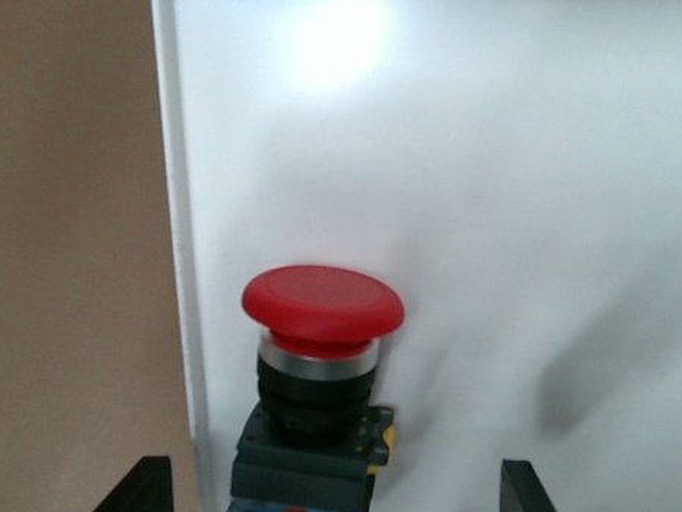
### Range to the point at <520, 65>? Report lengths in metres. Answer in JSON.
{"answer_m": 0.183}

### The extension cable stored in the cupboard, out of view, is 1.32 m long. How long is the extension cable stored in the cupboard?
1.32 m

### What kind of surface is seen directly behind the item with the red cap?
It is a plain, smooth white surface.

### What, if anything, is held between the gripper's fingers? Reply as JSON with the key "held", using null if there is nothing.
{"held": null}

### Range to the button near <309, 411>? Report lengths in metres. Answer in JSON.
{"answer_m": 0.178}

### At what distance from the camera does the point at <372, 116> appear? Report lengths in metres. Answer in JSON.
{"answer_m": 0.195}

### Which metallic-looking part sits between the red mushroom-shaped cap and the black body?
a silver ring

